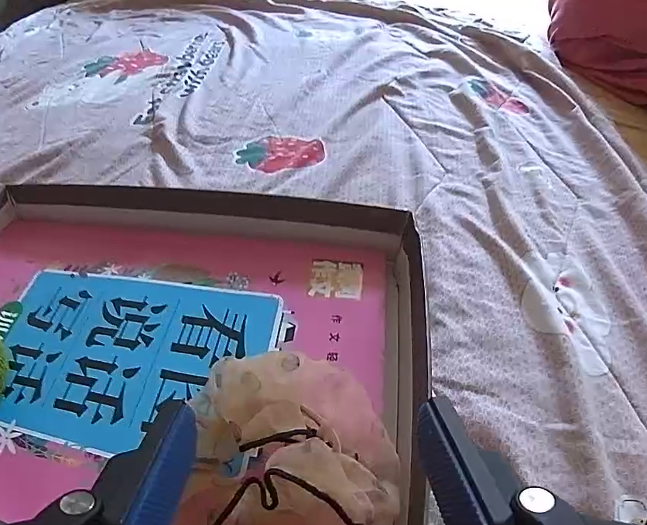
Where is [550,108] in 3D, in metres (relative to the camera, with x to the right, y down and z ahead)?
(0.263, -0.180, 0.486)

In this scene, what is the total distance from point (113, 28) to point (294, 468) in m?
0.732

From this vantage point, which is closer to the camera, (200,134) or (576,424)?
(576,424)

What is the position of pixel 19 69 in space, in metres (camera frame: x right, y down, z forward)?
(-0.425, -0.280, 0.532)

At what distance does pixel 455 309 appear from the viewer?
0.889ft

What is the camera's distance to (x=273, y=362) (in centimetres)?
17.5

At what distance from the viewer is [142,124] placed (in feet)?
1.368

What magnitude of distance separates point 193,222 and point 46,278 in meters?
0.105

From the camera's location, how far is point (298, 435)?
0.513 ft

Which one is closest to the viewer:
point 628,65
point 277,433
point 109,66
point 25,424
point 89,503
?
point 89,503

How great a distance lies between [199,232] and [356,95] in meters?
0.251

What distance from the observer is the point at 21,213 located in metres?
0.311

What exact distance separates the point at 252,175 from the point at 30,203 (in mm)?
176

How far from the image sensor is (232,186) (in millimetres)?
354

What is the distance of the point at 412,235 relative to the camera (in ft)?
0.903

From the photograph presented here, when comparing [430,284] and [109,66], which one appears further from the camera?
[109,66]

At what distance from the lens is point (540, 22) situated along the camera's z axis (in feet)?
2.854

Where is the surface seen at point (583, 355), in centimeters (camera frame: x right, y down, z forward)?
(15.0, 5.1, 24.1)

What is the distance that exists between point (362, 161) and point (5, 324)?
0.292 meters

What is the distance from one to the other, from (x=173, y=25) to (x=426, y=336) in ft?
2.093

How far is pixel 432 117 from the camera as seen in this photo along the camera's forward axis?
1.460 ft

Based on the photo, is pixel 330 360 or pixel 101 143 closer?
pixel 330 360

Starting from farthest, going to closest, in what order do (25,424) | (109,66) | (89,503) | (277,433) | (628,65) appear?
(628,65)
(109,66)
(25,424)
(277,433)
(89,503)
